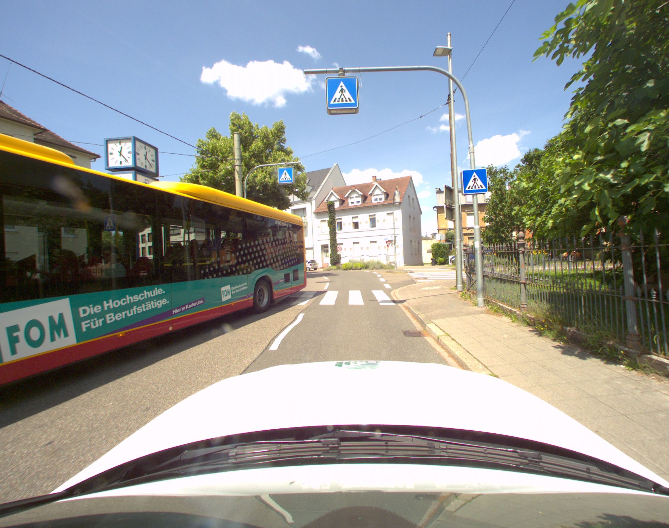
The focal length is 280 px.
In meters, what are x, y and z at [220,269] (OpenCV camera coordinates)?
(-2.56, 0.11, 6.55)

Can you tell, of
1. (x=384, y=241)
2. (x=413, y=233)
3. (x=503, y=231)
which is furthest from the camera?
(x=413, y=233)

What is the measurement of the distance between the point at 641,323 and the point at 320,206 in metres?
40.9

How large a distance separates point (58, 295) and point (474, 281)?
840 cm

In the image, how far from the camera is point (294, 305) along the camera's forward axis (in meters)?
9.09

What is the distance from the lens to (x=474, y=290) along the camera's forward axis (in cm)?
765

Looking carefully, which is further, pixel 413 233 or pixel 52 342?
pixel 413 233

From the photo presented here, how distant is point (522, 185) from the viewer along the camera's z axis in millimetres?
6058

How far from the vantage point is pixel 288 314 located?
24.8 feet

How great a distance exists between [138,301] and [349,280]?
41.6ft

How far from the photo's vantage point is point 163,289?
198 inches

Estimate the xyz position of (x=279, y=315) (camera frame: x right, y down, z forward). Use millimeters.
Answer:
(-1430, 1345, 7616)

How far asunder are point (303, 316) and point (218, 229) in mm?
4433

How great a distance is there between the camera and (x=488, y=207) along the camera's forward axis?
10456 millimetres

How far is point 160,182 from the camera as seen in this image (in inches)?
213

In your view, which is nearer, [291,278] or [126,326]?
[126,326]

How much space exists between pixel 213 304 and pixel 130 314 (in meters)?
1.79

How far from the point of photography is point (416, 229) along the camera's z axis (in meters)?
42.5

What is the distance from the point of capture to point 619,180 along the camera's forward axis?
275 centimetres

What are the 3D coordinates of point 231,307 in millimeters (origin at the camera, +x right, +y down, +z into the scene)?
(-2368, 985, 6681)

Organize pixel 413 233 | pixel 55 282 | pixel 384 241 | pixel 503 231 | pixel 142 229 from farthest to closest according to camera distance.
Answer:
pixel 413 233, pixel 384 241, pixel 503 231, pixel 142 229, pixel 55 282

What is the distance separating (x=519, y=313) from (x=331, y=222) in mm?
30870

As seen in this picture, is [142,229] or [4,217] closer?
[4,217]
